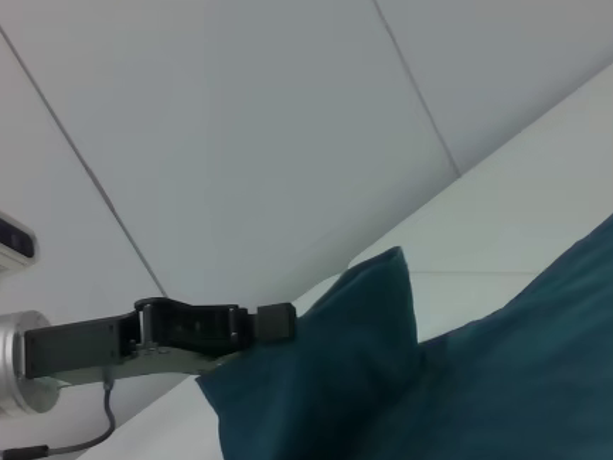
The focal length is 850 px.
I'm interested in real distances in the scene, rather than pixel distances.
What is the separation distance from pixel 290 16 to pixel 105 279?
1.143ft

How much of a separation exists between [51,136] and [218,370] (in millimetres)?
427

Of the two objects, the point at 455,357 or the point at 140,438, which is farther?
the point at 140,438

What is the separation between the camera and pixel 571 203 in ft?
2.478

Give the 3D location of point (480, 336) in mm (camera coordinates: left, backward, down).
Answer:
(-120, -592, 73)

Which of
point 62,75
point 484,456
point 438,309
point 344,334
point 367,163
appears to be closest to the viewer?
point 484,456

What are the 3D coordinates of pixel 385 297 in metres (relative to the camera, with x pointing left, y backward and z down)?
(-0.052, -0.558, 0.044)

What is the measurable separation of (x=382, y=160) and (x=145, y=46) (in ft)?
0.994

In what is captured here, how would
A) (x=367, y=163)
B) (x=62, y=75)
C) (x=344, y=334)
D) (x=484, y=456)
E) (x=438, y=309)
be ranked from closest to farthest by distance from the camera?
(x=484, y=456) < (x=344, y=334) < (x=438, y=309) < (x=62, y=75) < (x=367, y=163)

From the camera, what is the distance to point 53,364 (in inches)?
18.20

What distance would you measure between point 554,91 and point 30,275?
26.90 inches

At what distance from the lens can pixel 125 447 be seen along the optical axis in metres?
0.771

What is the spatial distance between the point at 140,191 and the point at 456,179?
0.395 meters

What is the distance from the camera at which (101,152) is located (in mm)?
859

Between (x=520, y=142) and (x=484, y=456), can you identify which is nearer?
(x=484, y=456)

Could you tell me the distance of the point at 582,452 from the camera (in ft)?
1.419

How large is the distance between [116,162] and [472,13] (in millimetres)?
475

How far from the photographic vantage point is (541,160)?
2.991 ft

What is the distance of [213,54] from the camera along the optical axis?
0.907 meters

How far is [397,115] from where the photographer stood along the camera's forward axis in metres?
1.011

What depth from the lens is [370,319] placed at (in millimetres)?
551

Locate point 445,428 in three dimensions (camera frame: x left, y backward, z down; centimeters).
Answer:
(-8.2, -50.5, 11.7)

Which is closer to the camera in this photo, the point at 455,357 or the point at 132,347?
the point at 132,347
